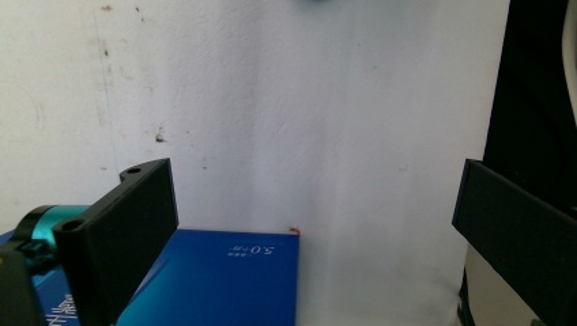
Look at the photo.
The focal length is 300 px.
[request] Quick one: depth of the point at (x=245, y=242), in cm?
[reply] I'd estimate 23.6 centimetres.
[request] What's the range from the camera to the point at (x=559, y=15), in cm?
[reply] Roughly 28.8 centimetres.
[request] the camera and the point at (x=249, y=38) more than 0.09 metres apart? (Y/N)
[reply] Y.
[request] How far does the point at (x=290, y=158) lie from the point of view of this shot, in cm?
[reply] It's about 23.6 centimetres away.
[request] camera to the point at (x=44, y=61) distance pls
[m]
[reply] Approximately 0.229 metres.
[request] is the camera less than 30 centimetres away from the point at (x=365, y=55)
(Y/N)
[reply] Y.
